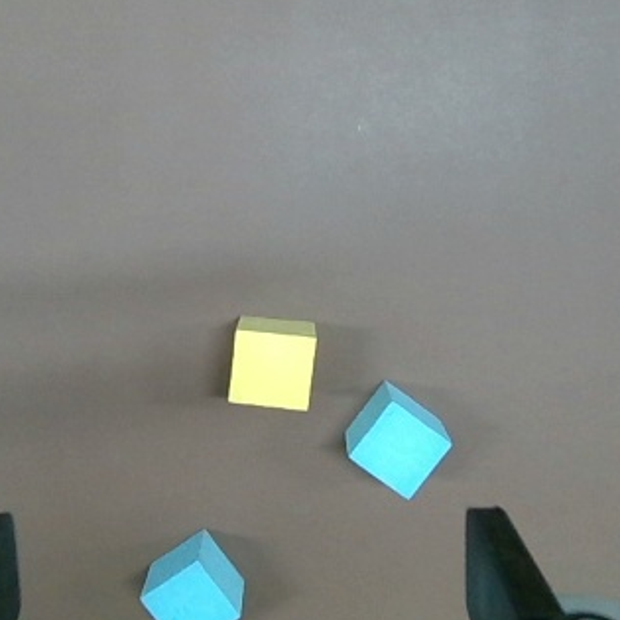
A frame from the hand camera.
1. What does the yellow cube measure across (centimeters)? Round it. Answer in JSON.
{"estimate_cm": 6}
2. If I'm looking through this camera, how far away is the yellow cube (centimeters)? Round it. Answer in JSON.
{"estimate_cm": 59}
